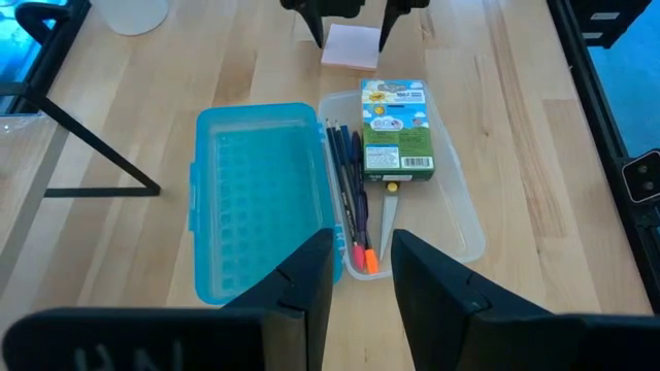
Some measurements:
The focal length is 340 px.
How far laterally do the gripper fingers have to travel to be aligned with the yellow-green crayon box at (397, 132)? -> right 58 mm
